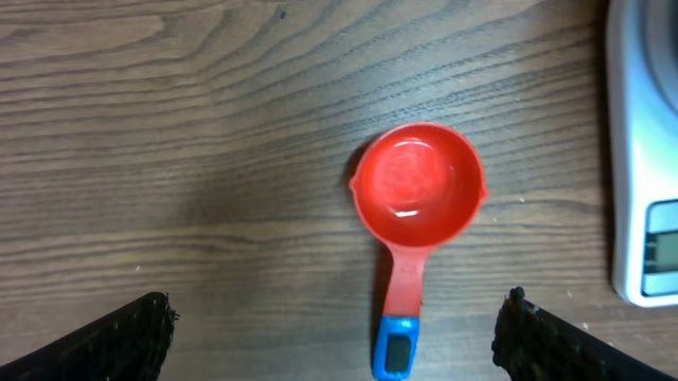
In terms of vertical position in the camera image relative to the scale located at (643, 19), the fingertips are further down.
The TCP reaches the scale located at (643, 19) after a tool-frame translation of 5.8 in right, 2.9 in up and 4.5 in forward.
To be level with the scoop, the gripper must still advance 4.0 in.
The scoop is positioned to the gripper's right.
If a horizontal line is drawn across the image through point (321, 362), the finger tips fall above it.
